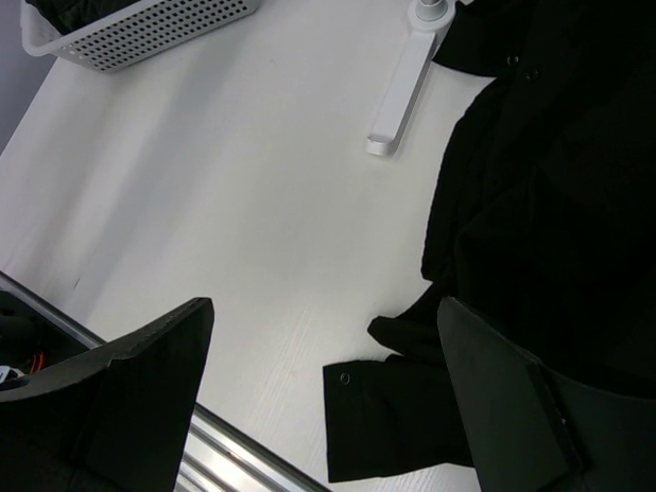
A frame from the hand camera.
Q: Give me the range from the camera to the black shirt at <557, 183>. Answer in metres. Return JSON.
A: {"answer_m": 0.319}
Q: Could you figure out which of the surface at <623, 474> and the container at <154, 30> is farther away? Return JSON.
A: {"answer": "container at <154, 30>"}
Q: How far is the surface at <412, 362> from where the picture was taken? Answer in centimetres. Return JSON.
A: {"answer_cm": 39.0}
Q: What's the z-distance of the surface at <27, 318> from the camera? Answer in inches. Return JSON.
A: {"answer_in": 21.3}
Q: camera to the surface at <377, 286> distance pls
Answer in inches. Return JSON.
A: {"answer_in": 17.3}
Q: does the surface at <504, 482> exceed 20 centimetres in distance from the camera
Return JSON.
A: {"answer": false}
